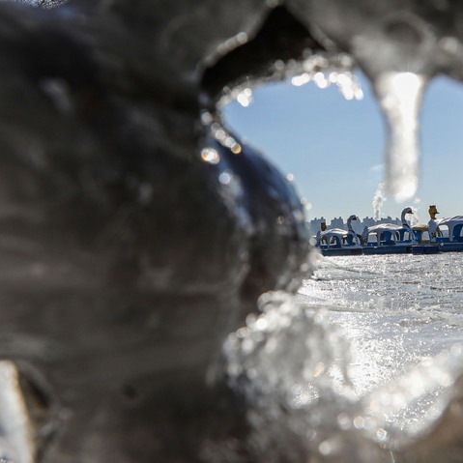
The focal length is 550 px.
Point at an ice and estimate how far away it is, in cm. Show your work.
Location: (401, 130)
Edges: (400, 72), (403, 200)
Apparent size = √((403 − 400)² + (200 − 72)²) = 128 px
Actual size ≈ 5.5 cm
Depth = focal length × actual size ÷ apparent size = 550 × 5.5 ÷ 128 = 23.6 cm
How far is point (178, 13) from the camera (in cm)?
26.9
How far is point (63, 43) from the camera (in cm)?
24.2
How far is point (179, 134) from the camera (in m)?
0.272
